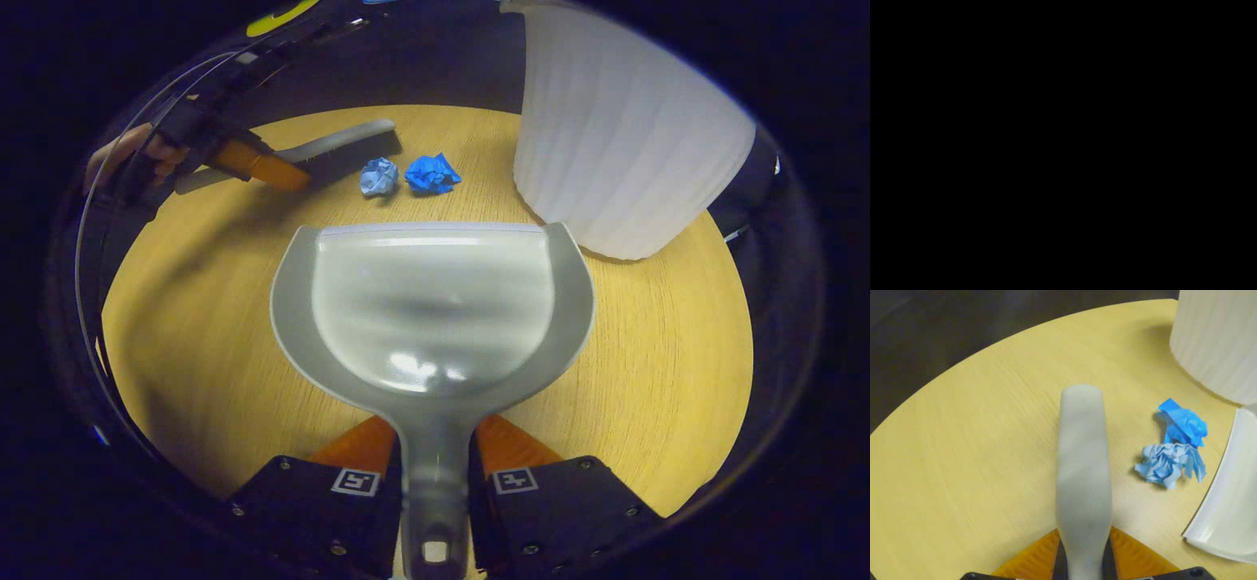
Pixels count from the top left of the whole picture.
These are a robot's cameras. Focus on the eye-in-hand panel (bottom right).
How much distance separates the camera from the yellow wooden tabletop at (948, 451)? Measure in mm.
Close to 184 mm.

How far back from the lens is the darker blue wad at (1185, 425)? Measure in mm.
140 mm, roughly.

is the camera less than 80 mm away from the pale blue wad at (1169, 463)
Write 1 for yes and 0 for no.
0

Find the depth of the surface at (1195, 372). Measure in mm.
Maybe 182 mm.

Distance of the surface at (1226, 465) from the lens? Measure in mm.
Close to 138 mm.

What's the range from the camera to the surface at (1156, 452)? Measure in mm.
That's 141 mm.

